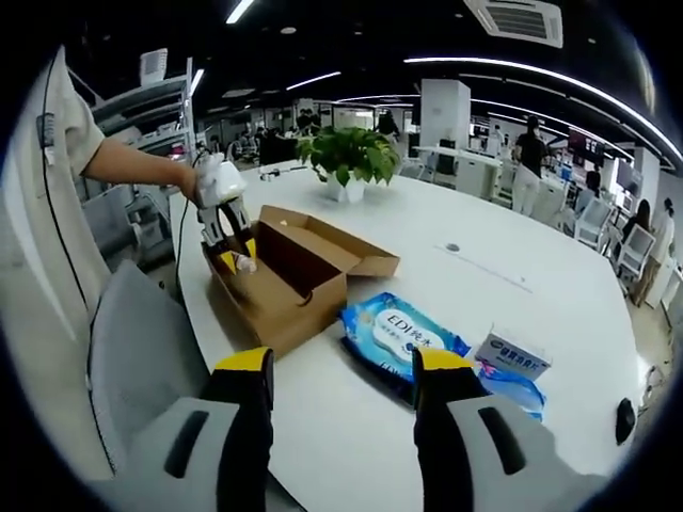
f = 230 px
Q: Find the distance between the small white carton at (x=512, y=354) and the camera.
A: 494 millimetres B: 330 millimetres C: 221 millimetres
A: C
Q: If I'm looking through this camera, how far away is the box at (x=272, y=316)?
A: 259 millimetres B: 67 millimetres C: 132 millimetres
A: A
Q: What depth does the camera see the potted plant at (x=347, y=160) at?
A: 4027 millimetres B: 1279 millimetres C: 2270 millimetres D: 721 millimetres
A: D
Q: Camera-to-pixel (x=476, y=187) range?
A: 904 millimetres B: 1292 millimetres C: 2640 millimetres D: 1847 millimetres
A: C
Q: Which is the more distant of the bottle at (x=247, y=265) and pixel (x=376, y=282)?
A: the bottle at (x=247, y=265) B: pixel (x=376, y=282)
A: B
Q: Which is nearer in depth, pixel (x=286, y=159) or pixel (x=441, y=130)?
A: pixel (x=286, y=159) B: pixel (x=441, y=130)
A: A
Q: Need depth of pixel (x=344, y=122) from the camera.
A: 9418 millimetres B: 16447 millimetres C: 5392 millimetres
A: C
Q: camera to pixel (x=428, y=353) distance pls
A: 44 millimetres B: 203 millimetres C: 94 millimetres D: 439 millimetres
A: C
